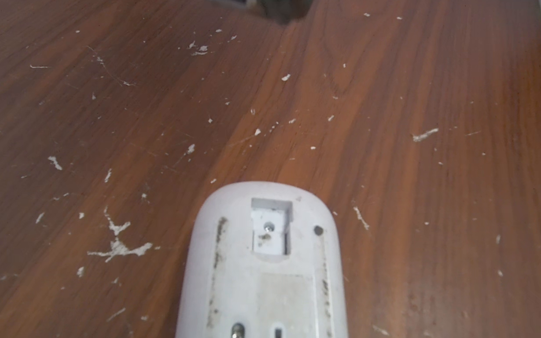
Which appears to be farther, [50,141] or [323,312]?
[50,141]

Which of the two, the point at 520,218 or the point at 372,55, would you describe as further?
the point at 372,55

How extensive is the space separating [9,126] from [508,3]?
374 millimetres

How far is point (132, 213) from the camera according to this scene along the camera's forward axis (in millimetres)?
136

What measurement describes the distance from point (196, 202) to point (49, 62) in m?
0.147

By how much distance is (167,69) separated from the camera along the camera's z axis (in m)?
0.201

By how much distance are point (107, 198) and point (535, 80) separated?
0.893 ft

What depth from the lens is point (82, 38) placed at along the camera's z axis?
21.6 cm

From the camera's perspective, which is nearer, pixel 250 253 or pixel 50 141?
pixel 250 253

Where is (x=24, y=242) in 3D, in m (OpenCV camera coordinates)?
(-0.110, 0.031, 0.125)

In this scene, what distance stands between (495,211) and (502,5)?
7.95 inches

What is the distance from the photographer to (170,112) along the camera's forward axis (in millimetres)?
177

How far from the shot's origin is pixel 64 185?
14.3 cm

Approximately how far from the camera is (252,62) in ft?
0.685

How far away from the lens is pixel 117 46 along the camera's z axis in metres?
0.213

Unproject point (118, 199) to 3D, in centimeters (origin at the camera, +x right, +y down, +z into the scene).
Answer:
(-7.4, 1.5, 14.0)

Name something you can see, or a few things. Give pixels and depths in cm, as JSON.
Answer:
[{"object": "mouse", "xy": [260, 314], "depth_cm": 8.9}]

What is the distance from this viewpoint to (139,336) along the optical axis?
0.343 ft
